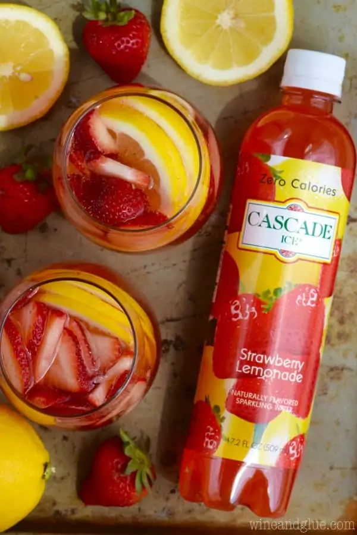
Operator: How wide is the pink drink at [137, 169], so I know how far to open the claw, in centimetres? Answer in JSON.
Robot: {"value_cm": 8.2}
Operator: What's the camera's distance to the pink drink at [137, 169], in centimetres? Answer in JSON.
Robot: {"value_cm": 47.1}
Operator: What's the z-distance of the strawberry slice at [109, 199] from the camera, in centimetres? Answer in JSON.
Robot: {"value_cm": 47.2}
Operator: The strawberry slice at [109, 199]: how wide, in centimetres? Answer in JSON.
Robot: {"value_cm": 2.3}
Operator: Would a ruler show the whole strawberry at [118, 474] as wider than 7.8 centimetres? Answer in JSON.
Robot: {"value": false}
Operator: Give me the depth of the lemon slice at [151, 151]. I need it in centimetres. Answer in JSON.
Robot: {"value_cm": 47.3}
